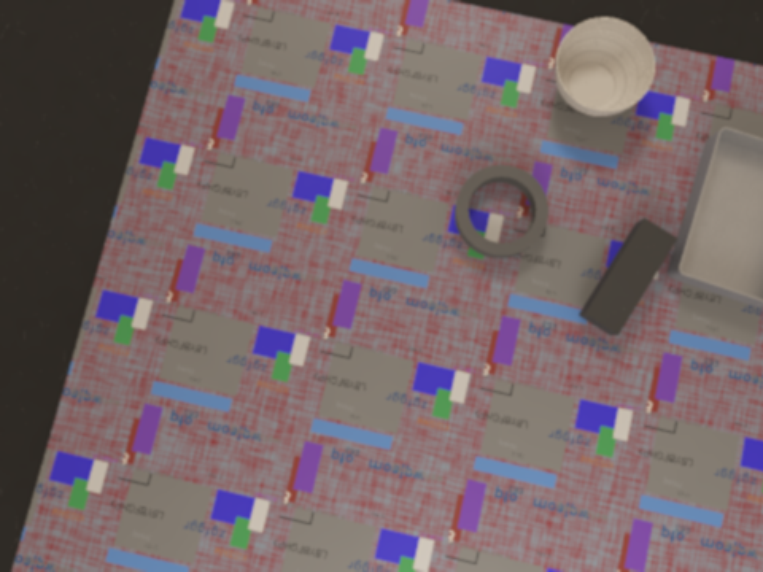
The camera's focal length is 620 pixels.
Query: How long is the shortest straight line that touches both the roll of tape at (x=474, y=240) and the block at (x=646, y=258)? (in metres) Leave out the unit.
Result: 0.086
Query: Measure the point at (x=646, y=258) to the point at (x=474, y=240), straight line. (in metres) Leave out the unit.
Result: 0.190
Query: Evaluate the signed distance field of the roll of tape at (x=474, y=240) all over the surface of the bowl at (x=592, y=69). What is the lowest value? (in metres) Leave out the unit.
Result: 0.087
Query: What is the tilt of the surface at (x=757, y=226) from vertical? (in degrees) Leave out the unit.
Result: 90
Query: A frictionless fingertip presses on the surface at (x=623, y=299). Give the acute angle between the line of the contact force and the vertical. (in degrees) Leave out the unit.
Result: 0
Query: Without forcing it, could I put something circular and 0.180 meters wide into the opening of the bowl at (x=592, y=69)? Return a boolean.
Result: False
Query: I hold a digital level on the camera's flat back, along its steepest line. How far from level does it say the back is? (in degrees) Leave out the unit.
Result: 7
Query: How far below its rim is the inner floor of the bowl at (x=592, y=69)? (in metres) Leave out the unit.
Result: 0.053
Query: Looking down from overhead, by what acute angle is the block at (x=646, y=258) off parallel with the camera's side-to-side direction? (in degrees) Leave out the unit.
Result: 57
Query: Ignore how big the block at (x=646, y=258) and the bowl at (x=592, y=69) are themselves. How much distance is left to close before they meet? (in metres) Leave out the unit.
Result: 0.120
